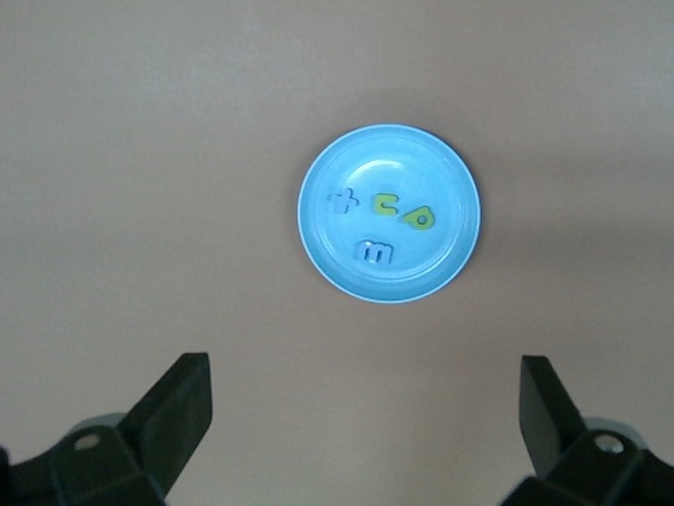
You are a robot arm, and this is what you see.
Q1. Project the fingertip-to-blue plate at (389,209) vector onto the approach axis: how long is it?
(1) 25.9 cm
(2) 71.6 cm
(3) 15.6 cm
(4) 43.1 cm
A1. (4)

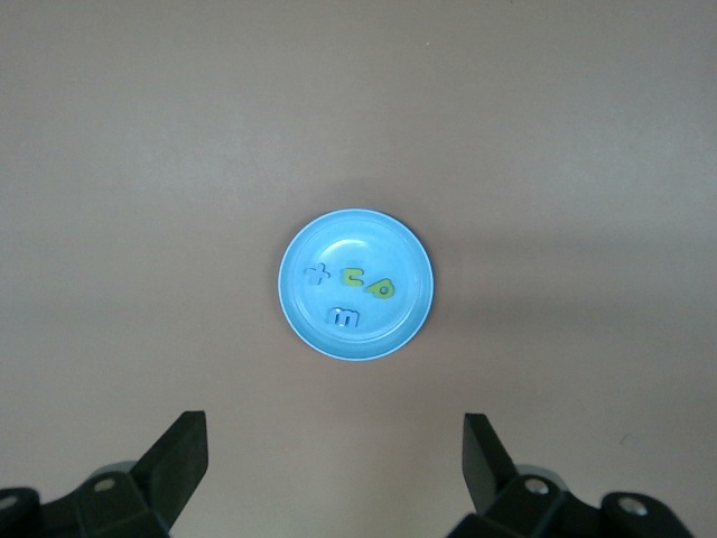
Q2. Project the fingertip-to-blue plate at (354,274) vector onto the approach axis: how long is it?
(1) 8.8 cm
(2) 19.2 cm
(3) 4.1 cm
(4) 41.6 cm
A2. (4)

